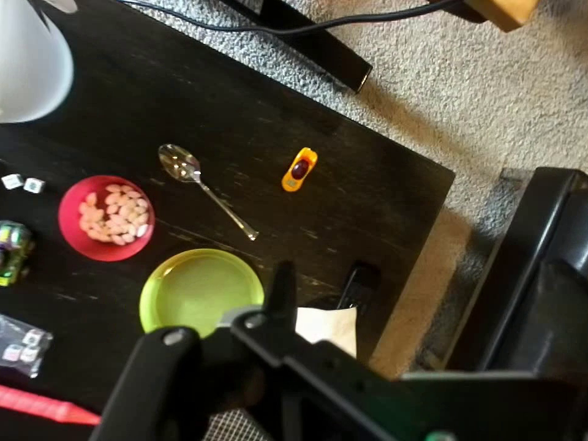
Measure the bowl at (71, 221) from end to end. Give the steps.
Actual size: about 12.9 cm
Opposite edges: (106, 175), (106, 261)
Size in the image = 261 - 175 = 86 px
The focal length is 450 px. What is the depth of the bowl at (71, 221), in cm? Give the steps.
Distance from the camera = focal length * actual size / size in the image = 450 * 12.9 / 86 = 67.5 cm
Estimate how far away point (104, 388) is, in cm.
71.5
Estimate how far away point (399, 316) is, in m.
1.283
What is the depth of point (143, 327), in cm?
71.4
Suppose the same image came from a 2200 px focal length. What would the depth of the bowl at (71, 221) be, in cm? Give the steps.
Distance from the camera = focal length * actual size / size in the image = 2200 * 12.9 / 86 = 330.0 cm
